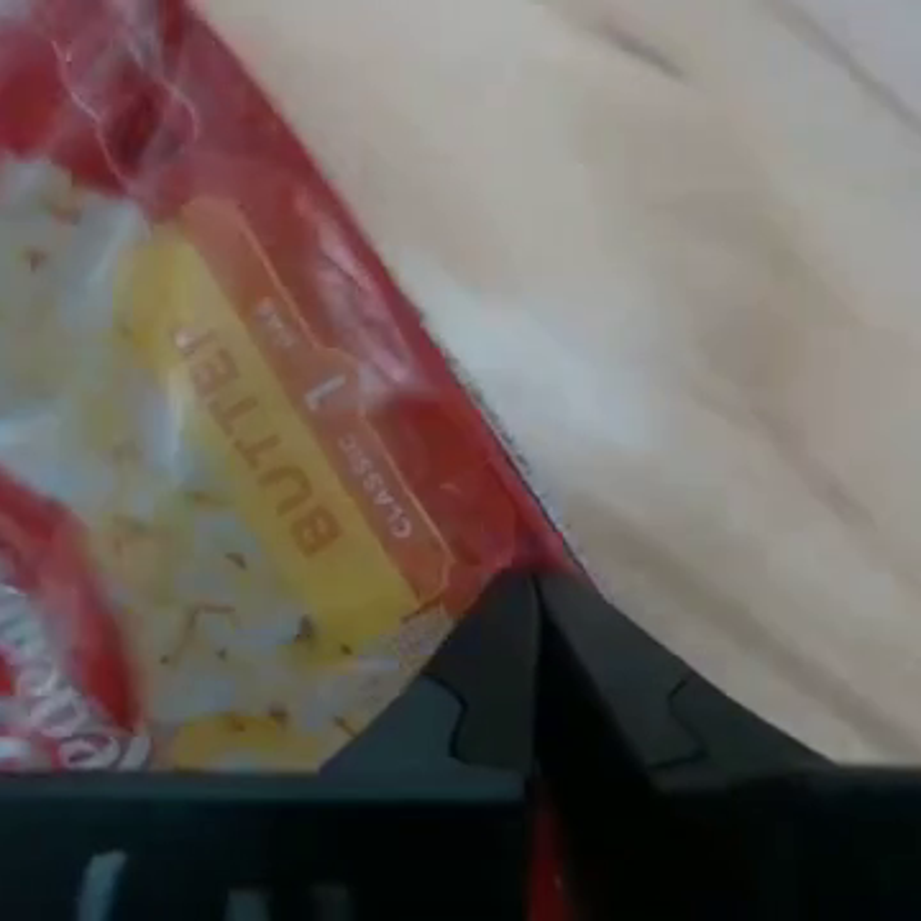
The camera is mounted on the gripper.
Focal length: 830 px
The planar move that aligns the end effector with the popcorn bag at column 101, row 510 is 6.2 centimetres left and 0.6 centimetres up.
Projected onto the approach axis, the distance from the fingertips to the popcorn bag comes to 1.6 centimetres.
